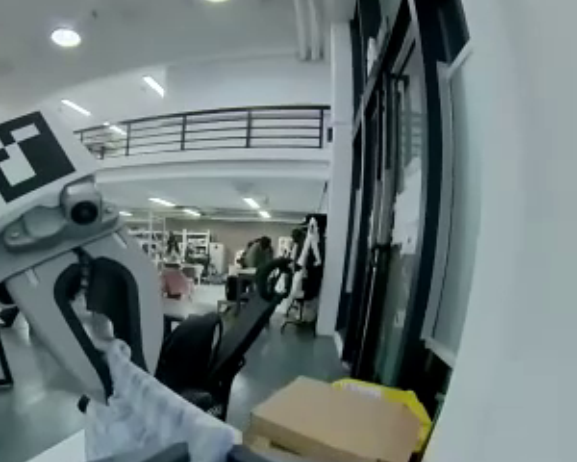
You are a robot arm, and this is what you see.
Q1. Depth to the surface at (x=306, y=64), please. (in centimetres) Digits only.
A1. 505.6

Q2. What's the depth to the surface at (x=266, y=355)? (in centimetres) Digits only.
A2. 282.9

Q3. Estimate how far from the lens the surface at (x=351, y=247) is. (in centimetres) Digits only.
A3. 384.7

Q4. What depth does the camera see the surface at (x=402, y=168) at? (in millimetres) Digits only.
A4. 1969

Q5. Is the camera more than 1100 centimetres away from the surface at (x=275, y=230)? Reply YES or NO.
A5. NO

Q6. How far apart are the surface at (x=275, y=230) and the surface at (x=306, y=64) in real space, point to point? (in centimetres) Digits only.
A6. 294.9

